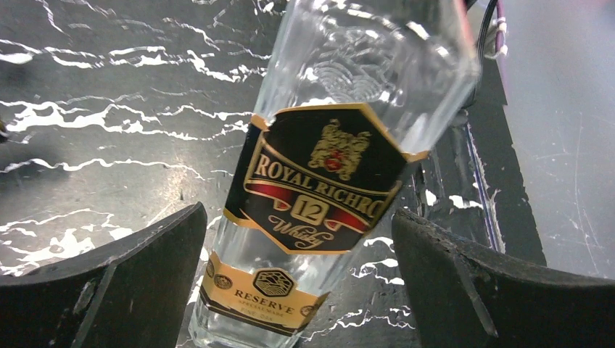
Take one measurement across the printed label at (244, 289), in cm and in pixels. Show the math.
True size ≈ 5.7 cm
Edge pixels: (204, 276), (314, 313)
Apparent size = √((314 − 204)² + (313 − 276)²) = 116 px
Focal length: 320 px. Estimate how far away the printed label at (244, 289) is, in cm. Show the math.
Distance = focal length × true size / apparent size = 320 × 5.7 / 116 = 15.7 cm
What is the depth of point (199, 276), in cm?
22.5
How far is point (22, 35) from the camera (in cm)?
25.2
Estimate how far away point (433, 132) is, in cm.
10.5
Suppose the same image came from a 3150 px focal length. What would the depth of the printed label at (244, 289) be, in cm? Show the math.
Distance = focal length × true size / apparent size = 3150 × 5.7 / 116 = 154.8 cm
